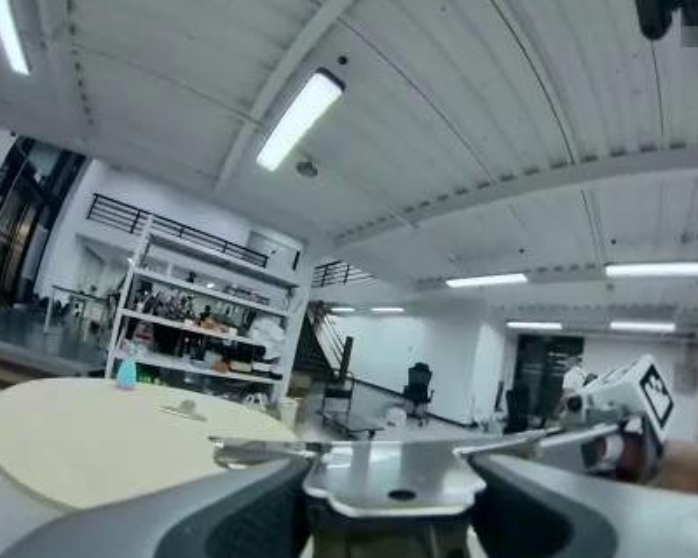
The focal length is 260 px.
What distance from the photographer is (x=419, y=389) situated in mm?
4681

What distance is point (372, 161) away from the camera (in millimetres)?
2411

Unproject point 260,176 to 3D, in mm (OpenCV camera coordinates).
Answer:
(-1017, -1191, 3004)

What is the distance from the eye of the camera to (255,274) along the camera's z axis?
10.673 feet

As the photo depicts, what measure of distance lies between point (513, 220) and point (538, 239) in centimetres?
49.7

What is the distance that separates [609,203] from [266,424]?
3.09m

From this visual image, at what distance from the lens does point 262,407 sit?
2.54 m

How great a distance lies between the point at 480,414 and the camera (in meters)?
4.48

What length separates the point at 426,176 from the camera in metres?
2.42

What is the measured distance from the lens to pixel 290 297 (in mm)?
3585

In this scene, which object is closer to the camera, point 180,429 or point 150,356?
point 180,429

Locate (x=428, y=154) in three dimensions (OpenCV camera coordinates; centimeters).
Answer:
(64.7, -108.3, 213.9)

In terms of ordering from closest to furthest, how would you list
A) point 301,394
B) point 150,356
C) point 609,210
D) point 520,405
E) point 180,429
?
point 180,429 < point 609,210 < point 150,356 < point 520,405 < point 301,394

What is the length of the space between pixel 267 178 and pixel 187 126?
3.360 feet

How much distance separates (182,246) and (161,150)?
1183 mm

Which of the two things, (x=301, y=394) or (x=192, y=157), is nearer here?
(x=192, y=157)

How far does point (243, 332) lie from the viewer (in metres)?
2.93

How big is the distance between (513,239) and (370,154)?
1.95 metres

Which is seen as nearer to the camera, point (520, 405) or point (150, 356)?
point (150, 356)

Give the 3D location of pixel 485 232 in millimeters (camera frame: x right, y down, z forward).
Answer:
(1609, -599, 2916)

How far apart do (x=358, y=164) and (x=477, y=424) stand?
5.17 m

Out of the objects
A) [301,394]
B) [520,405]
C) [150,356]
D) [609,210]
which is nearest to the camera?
[609,210]

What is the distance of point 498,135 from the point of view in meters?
1.72
